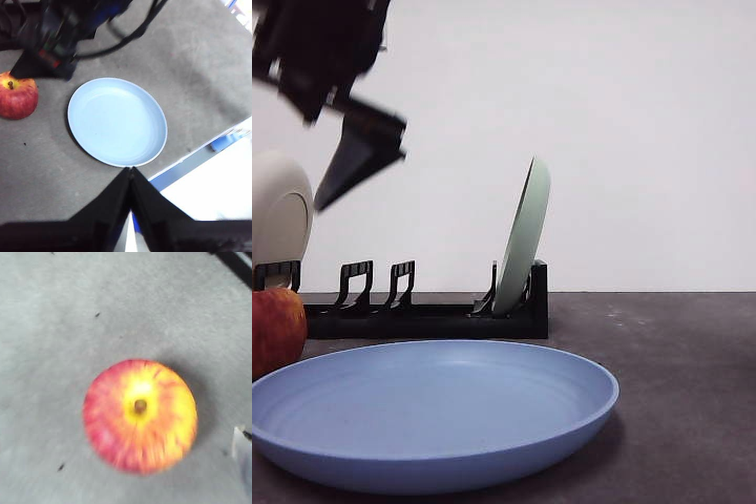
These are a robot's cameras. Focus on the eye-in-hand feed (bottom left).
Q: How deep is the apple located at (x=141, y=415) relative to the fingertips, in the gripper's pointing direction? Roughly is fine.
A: 0.06 m
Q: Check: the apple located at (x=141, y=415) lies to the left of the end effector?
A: no
